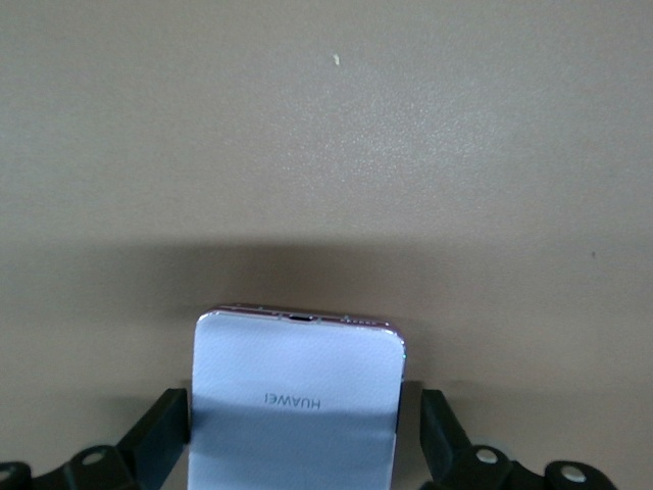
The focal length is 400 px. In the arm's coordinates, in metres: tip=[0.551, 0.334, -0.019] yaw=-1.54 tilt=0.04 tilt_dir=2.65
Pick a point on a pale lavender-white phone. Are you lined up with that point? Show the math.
Pale lavender-white phone: at (296, 403)
Going straight down, the gripper lands at: (304, 399)
Error right in the picture: about -0.001 m
Error up in the picture: about 0.012 m
Picture right, in the arm's axes = (cos(yaw), sin(yaw)) = (cos(-1.54), sin(-1.54)) = (0.031, -1.000)
Picture up, in the arm's axes = (-sin(yaw), cos(yaw)) = (1.000, 0.031)
Move = error right * picture right + error up * picture up = -0.001 * (0.031, -1.000) + 0.012 * (1.000, 0.031) = (0.012, 0.001) m
Target = tip + move = (0.551, 0.334) + (0.012, 0.001) = (0.563, 0.335) m
Distance to move = sqrt(0.012^2 + 0.001^2) = 0.012 m
Lined up (within 0.02 m)? 0.012 < 0.02, so yes
